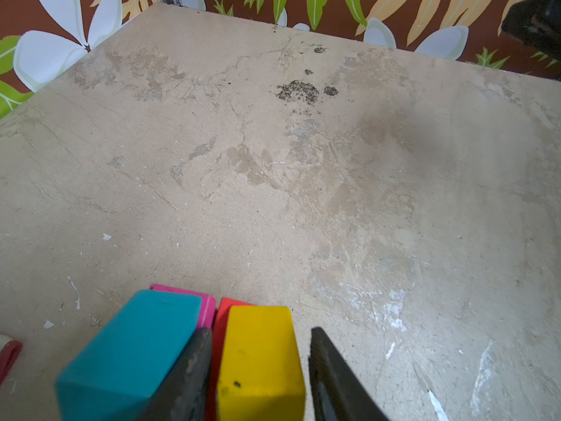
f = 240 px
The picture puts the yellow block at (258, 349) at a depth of 89 mm.
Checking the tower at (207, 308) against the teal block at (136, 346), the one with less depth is the teal block.
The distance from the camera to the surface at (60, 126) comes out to 263 mm.
